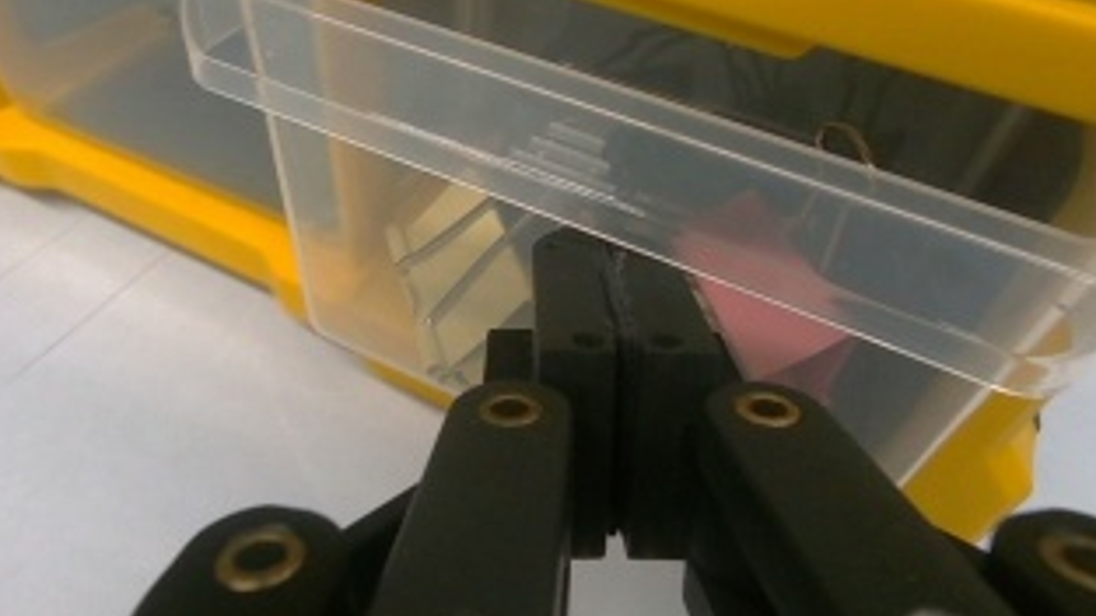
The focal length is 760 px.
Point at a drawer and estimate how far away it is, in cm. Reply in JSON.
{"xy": [894, 215], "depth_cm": 7.2}
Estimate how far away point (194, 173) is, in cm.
18.8
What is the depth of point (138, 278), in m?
0.204
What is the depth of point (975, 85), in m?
0.091
